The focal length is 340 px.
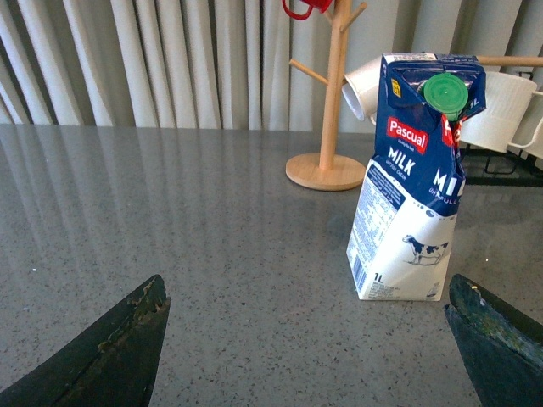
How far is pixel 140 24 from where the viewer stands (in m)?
0.637

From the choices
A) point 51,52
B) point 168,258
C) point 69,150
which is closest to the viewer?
point 168,258

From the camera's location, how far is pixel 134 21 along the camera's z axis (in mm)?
635

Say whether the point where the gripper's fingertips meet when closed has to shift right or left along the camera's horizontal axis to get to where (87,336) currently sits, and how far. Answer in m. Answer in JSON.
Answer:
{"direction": "left", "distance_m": 0.048}

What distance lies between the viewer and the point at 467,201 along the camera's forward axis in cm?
48.1

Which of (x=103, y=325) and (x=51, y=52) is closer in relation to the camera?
(x=103, y=325)

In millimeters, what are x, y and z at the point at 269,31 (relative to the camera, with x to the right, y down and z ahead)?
(-4, -333, 634)

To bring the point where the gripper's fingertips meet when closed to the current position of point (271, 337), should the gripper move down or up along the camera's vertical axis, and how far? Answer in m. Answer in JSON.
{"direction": "down", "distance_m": 0.080}

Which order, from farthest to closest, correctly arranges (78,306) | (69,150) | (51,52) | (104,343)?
(51,52), (69,150), (78,306), (104,343)

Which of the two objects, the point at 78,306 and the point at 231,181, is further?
the point at 231,181

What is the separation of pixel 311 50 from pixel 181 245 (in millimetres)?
476

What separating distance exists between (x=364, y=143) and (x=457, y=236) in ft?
1.100

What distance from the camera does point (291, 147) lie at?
65.7 cm

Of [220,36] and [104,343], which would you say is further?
[220,36]

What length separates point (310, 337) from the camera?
267 mm

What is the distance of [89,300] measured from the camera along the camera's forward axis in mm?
293

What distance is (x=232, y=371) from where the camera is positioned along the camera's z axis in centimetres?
23.8

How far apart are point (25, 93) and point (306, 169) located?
625mm

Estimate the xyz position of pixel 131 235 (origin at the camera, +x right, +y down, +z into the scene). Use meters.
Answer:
(-0.158, 0.030, 0.381)

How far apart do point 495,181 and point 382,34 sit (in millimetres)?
334

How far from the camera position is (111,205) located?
439 millimetres

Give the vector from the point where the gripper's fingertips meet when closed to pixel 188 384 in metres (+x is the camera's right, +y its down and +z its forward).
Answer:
(-0.065, 0.098, 0.127)

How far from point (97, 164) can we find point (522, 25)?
800 millimetres

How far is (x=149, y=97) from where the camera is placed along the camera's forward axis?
715mm

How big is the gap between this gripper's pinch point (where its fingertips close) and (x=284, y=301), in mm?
208

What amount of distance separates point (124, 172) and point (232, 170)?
17.1 cm

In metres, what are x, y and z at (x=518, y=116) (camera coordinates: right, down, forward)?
(0.336, -0.125, 0.455)
